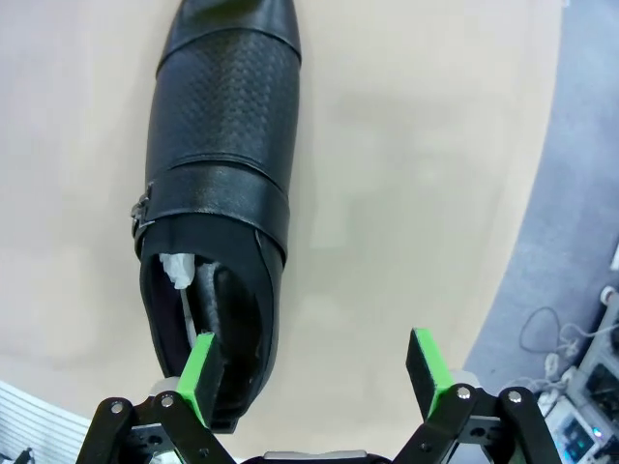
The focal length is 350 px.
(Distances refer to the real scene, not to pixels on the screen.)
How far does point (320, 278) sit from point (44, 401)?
13.47 inches

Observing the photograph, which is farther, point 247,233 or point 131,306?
point 131,306

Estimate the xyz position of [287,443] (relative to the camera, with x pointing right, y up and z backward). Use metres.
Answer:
(-0.021, -0.197, -0.301)

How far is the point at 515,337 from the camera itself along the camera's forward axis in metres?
1.359

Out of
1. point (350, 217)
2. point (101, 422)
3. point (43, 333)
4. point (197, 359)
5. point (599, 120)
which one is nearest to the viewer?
point (101, 422)

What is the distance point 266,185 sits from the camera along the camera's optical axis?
0.145m

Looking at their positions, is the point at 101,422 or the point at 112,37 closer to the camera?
the point at 101,422

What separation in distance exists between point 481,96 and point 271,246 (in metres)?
0.179

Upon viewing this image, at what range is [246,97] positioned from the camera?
0.146 metres

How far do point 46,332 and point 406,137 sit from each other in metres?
0.344

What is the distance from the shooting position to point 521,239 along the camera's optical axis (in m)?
1.207

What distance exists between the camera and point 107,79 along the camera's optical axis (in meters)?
0.192

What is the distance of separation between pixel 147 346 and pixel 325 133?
0.215m

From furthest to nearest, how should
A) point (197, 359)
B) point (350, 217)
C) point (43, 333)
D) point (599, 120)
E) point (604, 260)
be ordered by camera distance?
point (604, 260) → point (599, 120) → point (43, 333) → point (350, 217) → point (197, 359)

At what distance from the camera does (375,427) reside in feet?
0.984

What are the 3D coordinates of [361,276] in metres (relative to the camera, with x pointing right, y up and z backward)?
(0.037, -0.026, -0.247)

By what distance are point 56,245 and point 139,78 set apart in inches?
5.70

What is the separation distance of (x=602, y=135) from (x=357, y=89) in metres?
1.545

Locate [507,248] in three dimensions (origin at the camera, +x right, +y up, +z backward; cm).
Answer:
(15.5, -0.7, -24.5)

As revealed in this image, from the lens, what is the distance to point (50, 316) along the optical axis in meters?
0.247

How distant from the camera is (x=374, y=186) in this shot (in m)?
0.226

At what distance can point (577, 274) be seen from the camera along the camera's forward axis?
127.4cm

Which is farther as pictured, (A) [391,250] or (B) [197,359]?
(A) [391,250]
